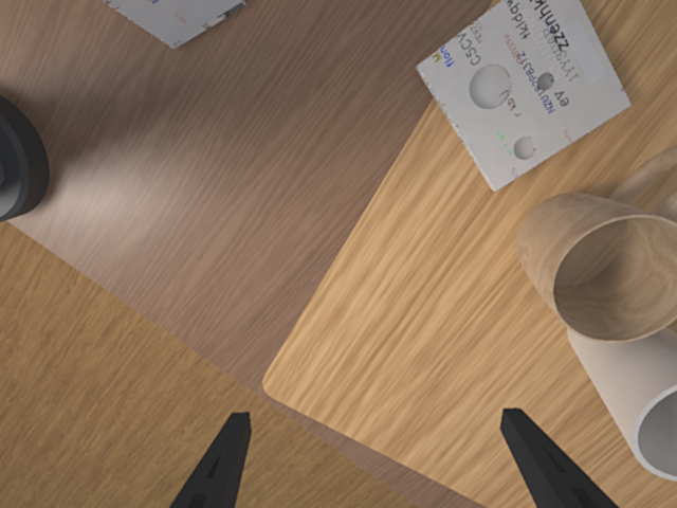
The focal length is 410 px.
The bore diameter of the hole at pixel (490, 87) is 2.4 centimeters.
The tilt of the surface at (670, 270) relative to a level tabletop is 88°.
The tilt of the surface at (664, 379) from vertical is 6°.
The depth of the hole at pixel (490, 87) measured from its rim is 0.5 centimeters.
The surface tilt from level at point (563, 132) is 0°.
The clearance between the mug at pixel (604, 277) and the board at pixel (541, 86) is 2.5 centimeters.
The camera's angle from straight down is 21°.
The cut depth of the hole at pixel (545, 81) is 0.6 centimeters.
